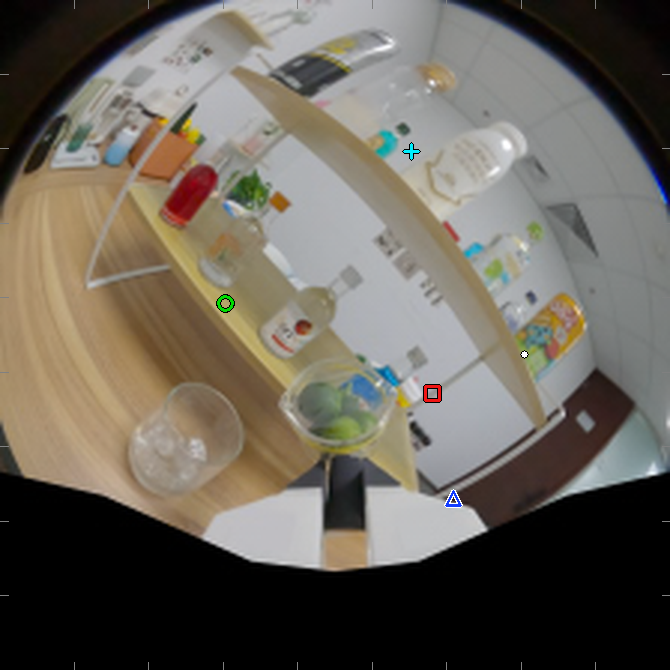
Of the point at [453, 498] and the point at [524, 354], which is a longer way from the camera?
point at [453, 498]

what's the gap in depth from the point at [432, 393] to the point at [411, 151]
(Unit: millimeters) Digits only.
1189

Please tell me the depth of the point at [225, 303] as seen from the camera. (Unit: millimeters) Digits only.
211

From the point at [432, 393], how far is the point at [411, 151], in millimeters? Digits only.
2001

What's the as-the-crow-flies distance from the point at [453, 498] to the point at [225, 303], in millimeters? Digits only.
3085

